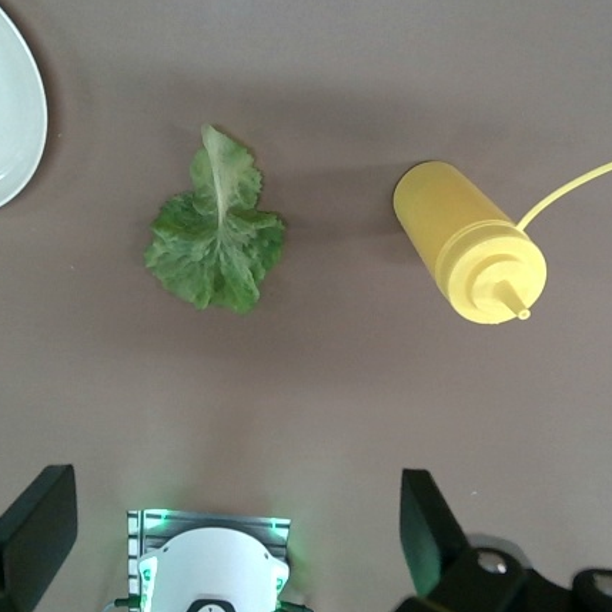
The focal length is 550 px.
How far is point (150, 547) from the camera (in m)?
0.69
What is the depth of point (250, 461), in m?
0.63
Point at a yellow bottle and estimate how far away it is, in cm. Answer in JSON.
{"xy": [481, 257], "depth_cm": 33.1}
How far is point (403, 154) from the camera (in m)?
0.47
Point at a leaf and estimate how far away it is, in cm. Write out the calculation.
Position in the image: (211, 251)
Edge pixels: (185, 299), (255, 166)
Apparent size = √((255 − 185)² + (299 − 166)²) = 150 px
Real size ≈ 13.8 cm
Depth = focal length × real size / apparent size = 550 × 13.8 / 150 = 50.6 cm
